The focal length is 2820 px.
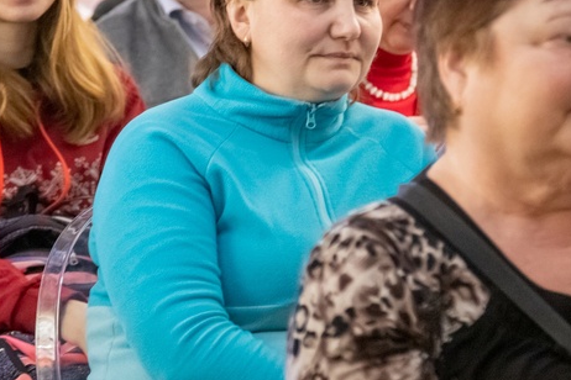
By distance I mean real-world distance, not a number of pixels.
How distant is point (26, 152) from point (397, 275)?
2.26 meters

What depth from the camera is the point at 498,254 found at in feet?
9.72

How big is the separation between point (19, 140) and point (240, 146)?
1166 millimetres

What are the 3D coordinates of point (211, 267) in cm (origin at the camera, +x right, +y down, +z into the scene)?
(-10, 10, 378)

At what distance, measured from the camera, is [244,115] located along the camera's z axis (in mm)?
4025

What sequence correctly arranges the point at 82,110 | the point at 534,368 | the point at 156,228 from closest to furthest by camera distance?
the point at 534,368 < the point at 156,228 < the point at 82,110

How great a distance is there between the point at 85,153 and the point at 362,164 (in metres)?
1.17

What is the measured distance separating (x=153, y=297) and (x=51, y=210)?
1441 mm

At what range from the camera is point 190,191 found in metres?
3.83

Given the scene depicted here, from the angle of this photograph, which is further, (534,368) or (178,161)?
(178,161)

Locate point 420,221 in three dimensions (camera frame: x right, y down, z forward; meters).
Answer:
(0.14, 0.03, 3.00)

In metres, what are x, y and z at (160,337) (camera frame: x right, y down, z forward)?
(-0.16, 0.19, 3.67)

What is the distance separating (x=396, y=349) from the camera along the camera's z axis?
114 inches

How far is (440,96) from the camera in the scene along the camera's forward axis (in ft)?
10.3

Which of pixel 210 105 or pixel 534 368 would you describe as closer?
pixel 534 368

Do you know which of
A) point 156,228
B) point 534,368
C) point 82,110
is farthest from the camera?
point 82,110

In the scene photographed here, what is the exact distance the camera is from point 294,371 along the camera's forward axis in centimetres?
297

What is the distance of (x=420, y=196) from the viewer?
10.0ft

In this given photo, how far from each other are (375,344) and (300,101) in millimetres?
1213

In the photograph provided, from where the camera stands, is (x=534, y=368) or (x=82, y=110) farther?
(x=82, y=110)

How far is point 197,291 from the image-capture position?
370cm

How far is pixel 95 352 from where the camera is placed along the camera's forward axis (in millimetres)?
3972

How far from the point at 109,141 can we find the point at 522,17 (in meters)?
2.40
